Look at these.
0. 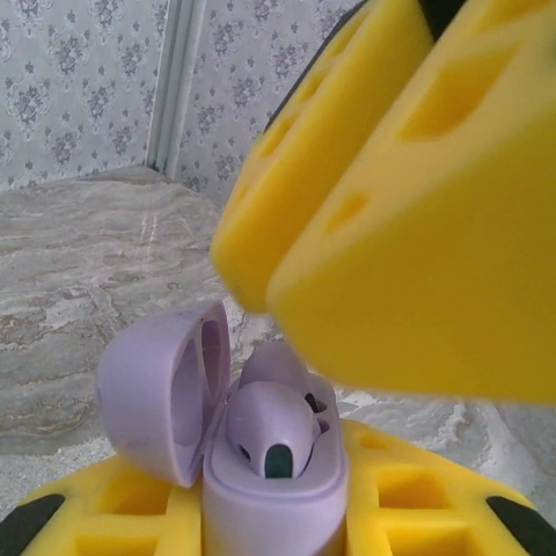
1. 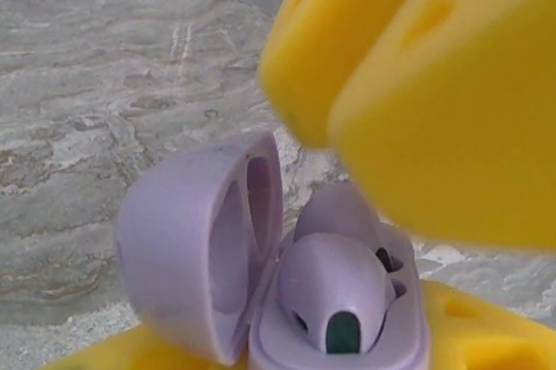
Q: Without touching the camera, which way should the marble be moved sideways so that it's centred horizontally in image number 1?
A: Right
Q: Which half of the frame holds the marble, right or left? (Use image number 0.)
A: Left
